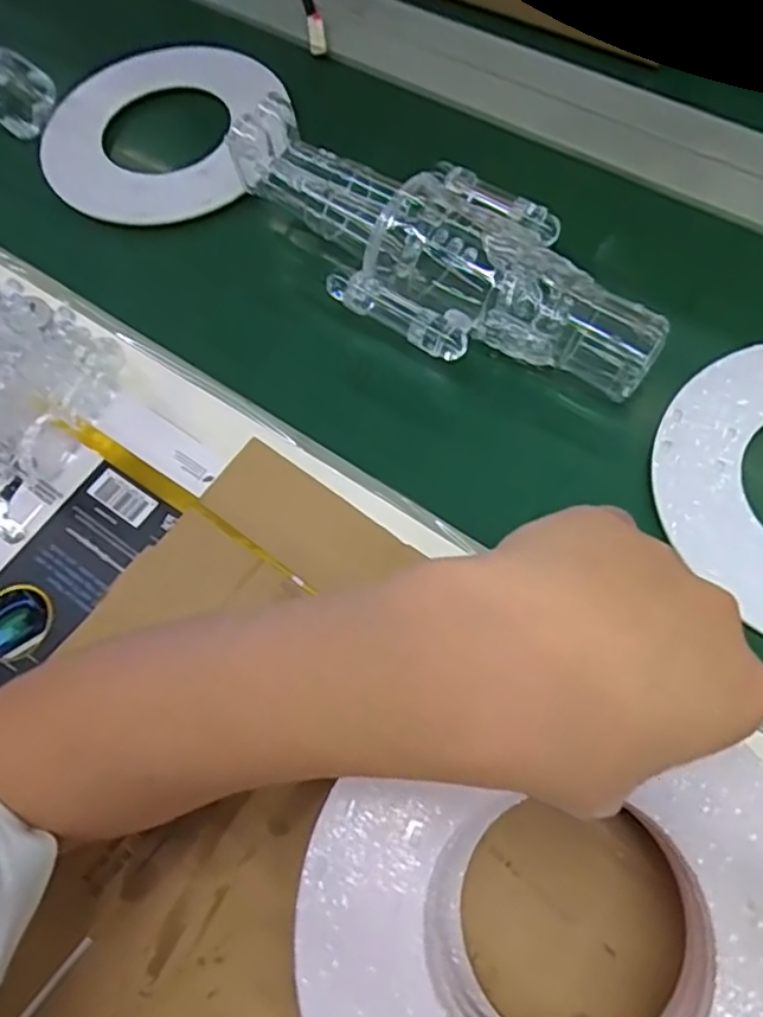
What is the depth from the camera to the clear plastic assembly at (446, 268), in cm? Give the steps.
Edges: (226, 135), (663, 347)
True size across the view ≈ 30.3 cm
Size in the image = sqrt((663 - 226)^2 + (347 - 135)^2) = 486 px
Focal length ≈ 720 px
Depth = focal length * true size / size in the image = 720 * 30.3 / 486 = 44.9 cm
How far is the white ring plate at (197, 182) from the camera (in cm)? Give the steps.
Edges: (63, 99), (287, 99)
True size across the view ≈ 17.5 cm
Size in the image = 287 - 63 = 224 px
Depth = focal length * true size / size in the image = 720 * 17.5 / 224 = 56.2 cm
